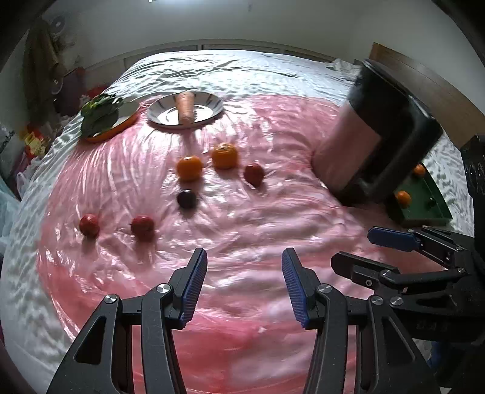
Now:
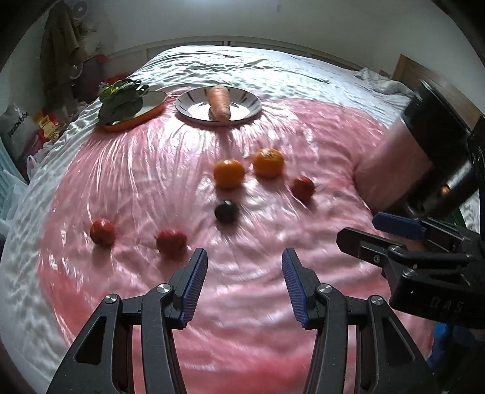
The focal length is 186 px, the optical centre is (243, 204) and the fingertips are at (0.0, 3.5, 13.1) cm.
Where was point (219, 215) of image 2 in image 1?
[181, 202]
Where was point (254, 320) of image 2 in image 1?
[210, 287]
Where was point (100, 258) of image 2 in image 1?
[88, 247]
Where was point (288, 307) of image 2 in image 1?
[239, 274]
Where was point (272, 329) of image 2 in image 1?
[225, 294]
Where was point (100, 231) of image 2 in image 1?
[87, 224]
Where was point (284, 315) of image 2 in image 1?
[235, 281]
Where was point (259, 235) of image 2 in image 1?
[214, 216]
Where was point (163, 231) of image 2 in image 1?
[135, 218]
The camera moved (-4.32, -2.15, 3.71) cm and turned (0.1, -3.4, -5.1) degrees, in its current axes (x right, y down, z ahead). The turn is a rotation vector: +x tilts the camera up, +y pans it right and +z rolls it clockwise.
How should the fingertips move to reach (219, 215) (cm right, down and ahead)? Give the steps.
In image 1: (181, 202)
Lens distortion: too large to triangulate
Depth ≈ 21.0 cm
Right of the camera = (x − centre x) × depth / focal length = (219 − 243) × 21.0 / 186 = -2.7 cm
Down from the camera = (y − centre y) × depth / focal length = (215 − 204) × 21.0 / 186 = 1.2 cm
From the fingertips = (right, down, depth) − fingertips = (-2.7, 1.2, 21.0) − (0.0, 3.5, 13.1) = (-2.7, -2.3, 7.9) cm
If I closed now, would that point be between the fingertips? no
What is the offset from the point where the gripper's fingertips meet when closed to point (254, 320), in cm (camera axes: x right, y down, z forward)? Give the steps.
In image 1: (210, 287)
Lens distortion: too large to triangulate
Depth ≈ 14.5 cm
Right of the camera ≈ 1.0 cm
Down from the camera ≈ 10.5 cm
From the fingertips = (right, down, depth) − fingertips = (1.0, 10.5, 14.5) − (0.0, 3.5, 13.1) = (1.0, 7.0, 1.4) cm
If I closed now, would that point be between the fingertips? no
